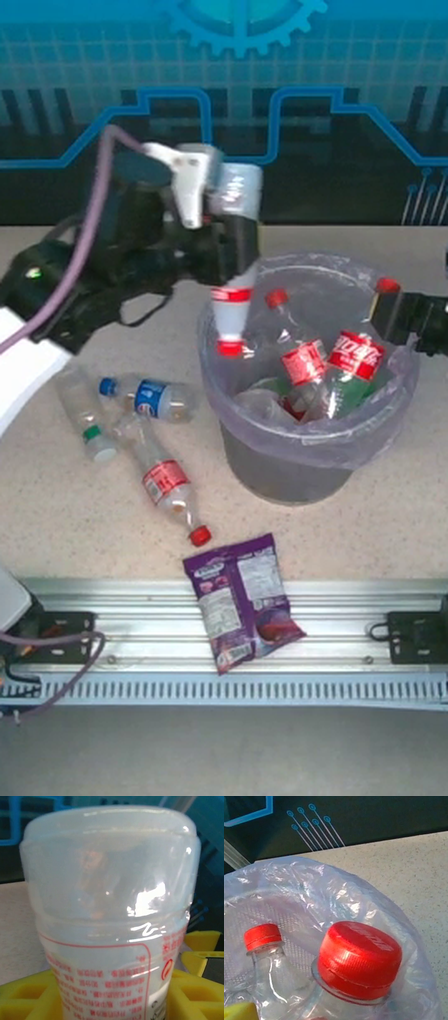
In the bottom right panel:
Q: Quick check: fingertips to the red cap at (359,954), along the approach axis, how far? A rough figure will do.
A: 1 cm
